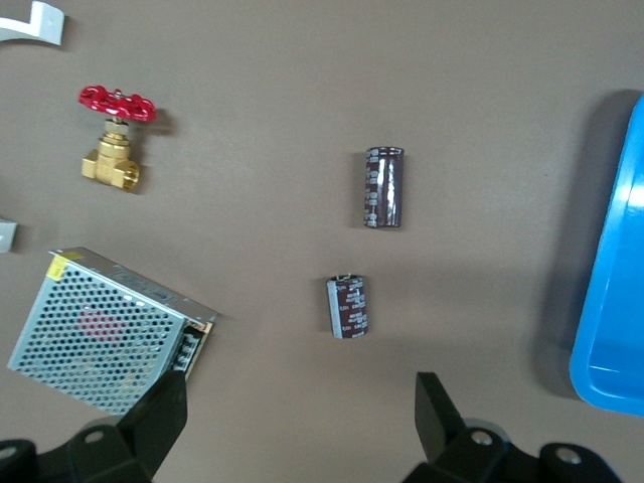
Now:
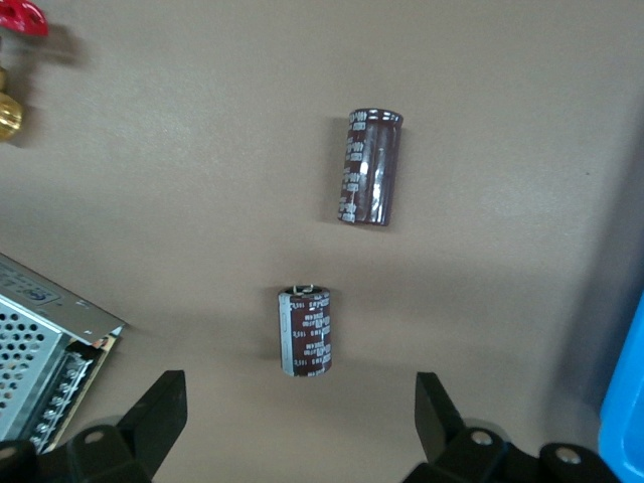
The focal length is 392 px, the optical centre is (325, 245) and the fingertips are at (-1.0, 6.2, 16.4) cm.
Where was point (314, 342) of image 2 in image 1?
[355, 313]
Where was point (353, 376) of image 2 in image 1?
[385, 339]
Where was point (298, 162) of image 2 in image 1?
[332, 187]
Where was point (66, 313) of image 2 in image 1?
[182, 306]
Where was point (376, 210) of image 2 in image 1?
[391, 216]
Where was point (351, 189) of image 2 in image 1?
[372, 203]
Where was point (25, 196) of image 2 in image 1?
[143, 228]
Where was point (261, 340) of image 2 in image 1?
[315, 317]
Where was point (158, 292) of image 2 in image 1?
[239, 288]
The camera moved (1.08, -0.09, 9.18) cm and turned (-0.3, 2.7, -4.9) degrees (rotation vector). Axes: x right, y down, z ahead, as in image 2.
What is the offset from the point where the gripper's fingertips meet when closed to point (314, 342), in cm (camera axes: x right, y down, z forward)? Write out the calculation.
Match in image 1: (355, 313)
Lens distortion: small
With the camera's turn undone = (355, 313) rotated by (0.3, -2.7, 4.9) degrees = (331, 312)
Shift in y = 312 - 342 = -30 px
Pixels from centre = 312 - 245 = 67 px
Depth = (focal length * move down - pixels from centre * move ahead) / shift = (392 * (-0.09) - 67 * 9.18) / (-30) = (-35.28 - 615.06) / (-30) = -650.34 / (-30) = 21.7 cm
Right of the camera = (x - centre x) * depth / focal length = (314 - 325) * 21.7 / 392 = -0.6 cm
Down from the camera = (y - centre y) * depth / focal length = (342 - 245) * 21.7 / 392 = 5.4 cm
From the fingertips = (right, down, depth) - fingertips = (-0.6, 5.4, 21.7) - (-1.0, 6.2, 16.4) = (0.4, -0.8, 5.3) cm
Between the fingers? no
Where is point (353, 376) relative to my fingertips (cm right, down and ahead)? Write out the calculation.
Match in image 1: (385, 339)
Lens distortion: small
With the camera's turn undone = (385, 339) rotated by (0.3, -2.7, 4.9) degrees = (358, 340)
Shift in y = 340 - 376 = -36 px
Pixels from centre = 340 - 245 = 95 px
Depth = (focal length * move down - pixels from centre * move ahead) / shift = (392 * (-0.09) - 95 * 9.18) / (-36) = (-35.28 - 872.1) / (-36) = -907.38 / (-36) = 25.2 cm
Right of the camera = (x - centre x) * depth / focal length = (353 - 325) * 25.2 / 392 = 1.8 cm
Down from the camera = (y - centre y) * depth / focal length = (376 - 245) * 25.2 / 392 = 8.4 cm
From the fingertips = (right, down, depth) - fingertips = (1.8, 8.4, 25.2) - (-1.0, 6.2, 16.4) = (2.8, 2.2, 8.8) cm
Between the fingers? no
